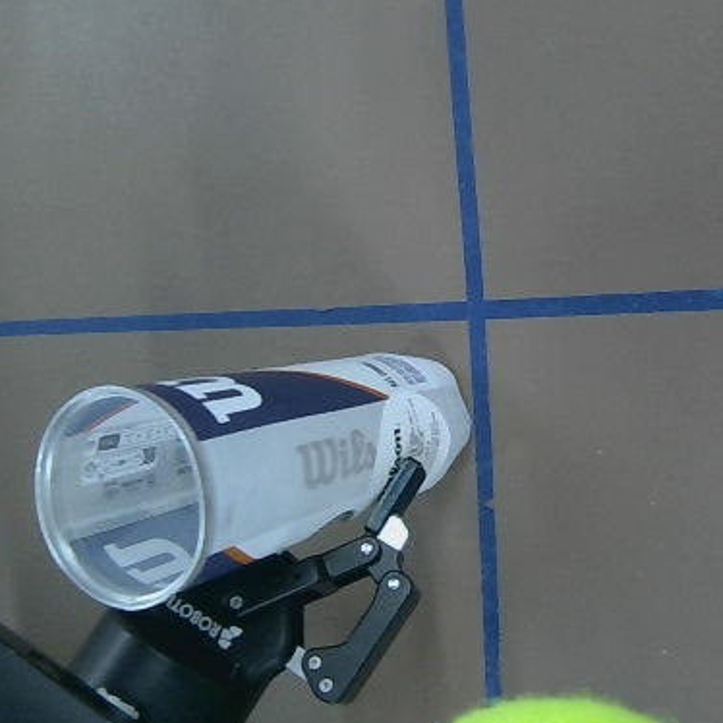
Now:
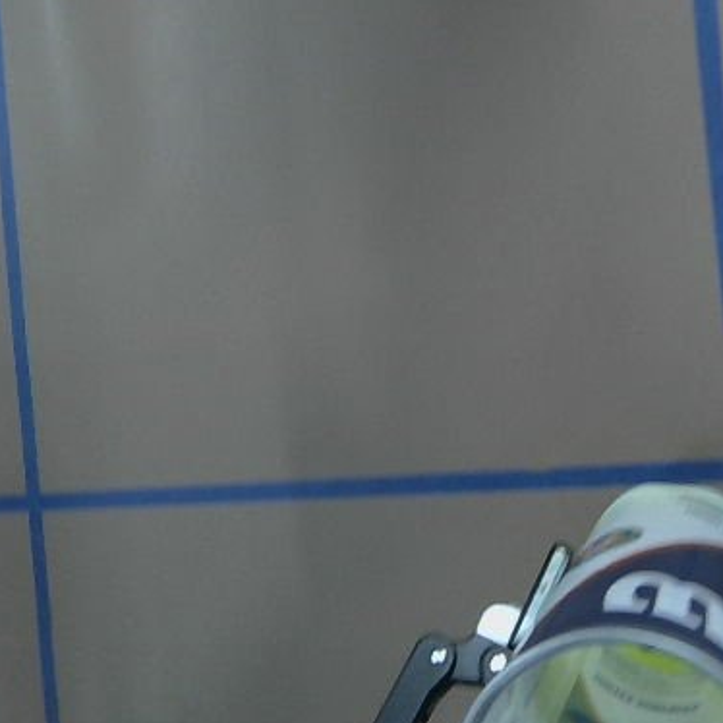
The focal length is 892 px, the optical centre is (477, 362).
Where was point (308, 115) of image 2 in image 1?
out of view
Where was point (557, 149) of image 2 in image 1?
out of view
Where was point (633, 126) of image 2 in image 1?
out of view
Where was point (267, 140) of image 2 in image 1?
out of view
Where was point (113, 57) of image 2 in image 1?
out of view
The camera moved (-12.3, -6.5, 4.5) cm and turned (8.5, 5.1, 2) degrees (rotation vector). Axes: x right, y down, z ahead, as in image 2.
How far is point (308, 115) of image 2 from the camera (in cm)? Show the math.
In image 1: out of view, so can't triangulate
Depth ≈ 47.4 cm
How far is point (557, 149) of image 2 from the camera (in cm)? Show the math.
In image 1: out of view, so can't triangulate
Depth ≈ 42.7 cm
